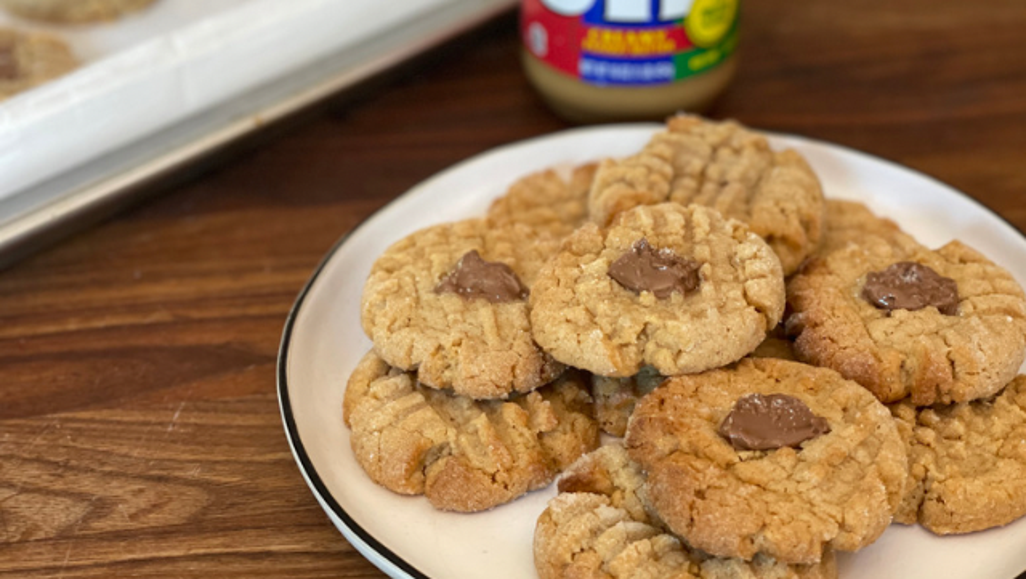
Now find how far the surface at (1023,196) is from the chocolate chunk @ (770,422). Answer in inches. -> approx. 8.1 inches
Depth-wise, the surface at (1023,196) or the surface at (108,441): which comes first? -> the surface at (108,441)
Can you tell how far the chocolate chunk @ (770,422) is from the camera in inches? -> approx. 14.3 inches
Please report the distance between the lens and the surface at (879,382). Answer in inches. -> approx. 15.1 inches
Estimate, in the real 3D scene, the distance from the surface at (879,382) to the surface at (108,441). Answer in inches. -> approx. 8.5 inches
What depth would a depth sensor at the camera report for the surface at (481,398) in inches? -> approx. 15.4 inches
